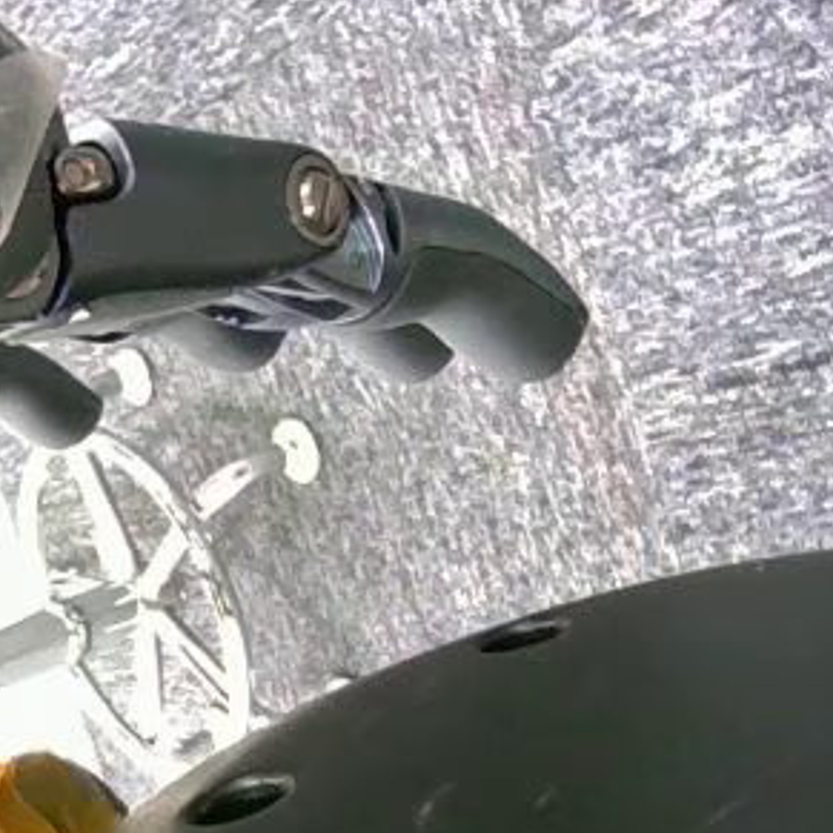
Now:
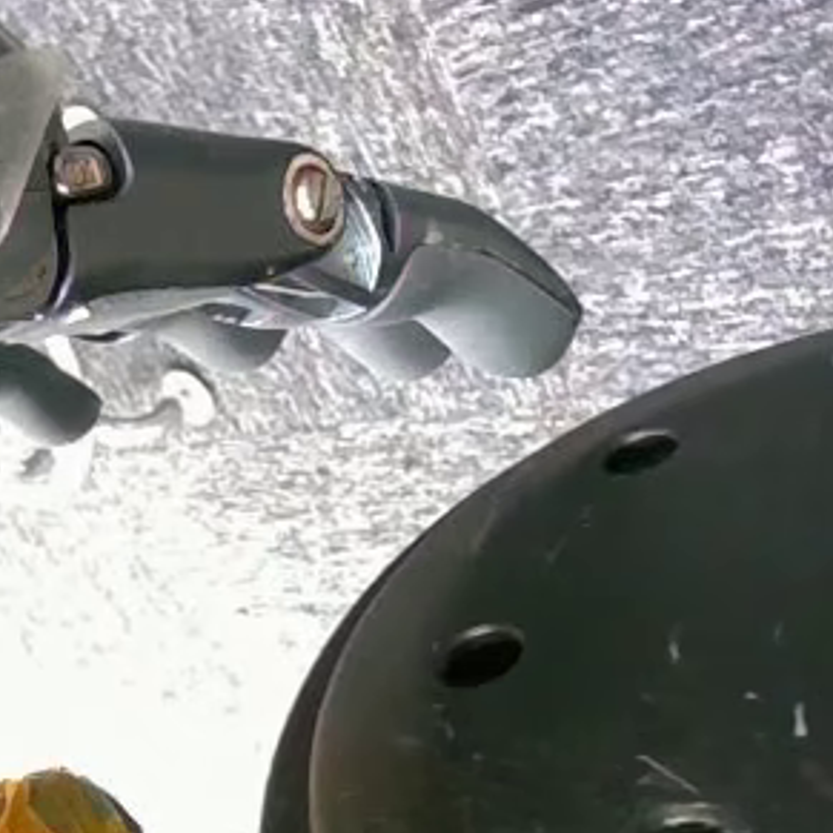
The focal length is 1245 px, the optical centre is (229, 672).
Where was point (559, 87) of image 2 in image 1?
[758, 461]
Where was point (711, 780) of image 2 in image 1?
out of view
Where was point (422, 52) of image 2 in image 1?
[627, 412]
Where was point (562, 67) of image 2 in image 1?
[763, 442]
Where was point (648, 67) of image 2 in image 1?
out of view
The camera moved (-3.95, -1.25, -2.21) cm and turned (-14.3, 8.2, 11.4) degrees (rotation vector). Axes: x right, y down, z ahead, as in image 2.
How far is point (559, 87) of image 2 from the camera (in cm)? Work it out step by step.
Same point in image 1: (758, 461)
Lens distortion: small
Without the rotation = (758, 461) rotated by (14.3, -8.2, -11.4) degrees = (510, 50)
Disparity in x = 510 − 559 = -49 px
Pixels from centre = 510 − 229 = 281 px
Depth = (focal length × move right − pixels from centre × move ahead) / disparity = (1245 × (-3.95) − 281 × (-2.21)) / (-49) = (-4917.75 − (-621.01)) / (-49) = -4296.74 / (-49) = 87.7 cm
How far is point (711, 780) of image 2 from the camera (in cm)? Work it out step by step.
Same point in image 1: out of view, so can't triangulate
Depth ≈ 9.9 cm
